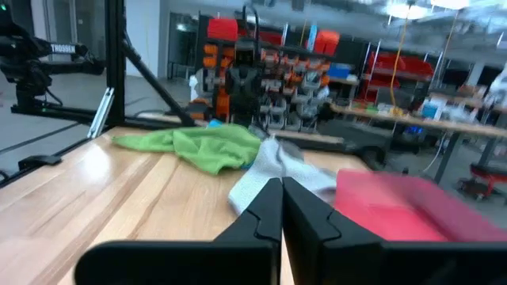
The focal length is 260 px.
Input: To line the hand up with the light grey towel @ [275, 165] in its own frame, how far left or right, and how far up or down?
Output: 0.033 m right; 0.181 m down.
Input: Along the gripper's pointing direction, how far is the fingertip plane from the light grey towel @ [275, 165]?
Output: Roughly 0.406 m.
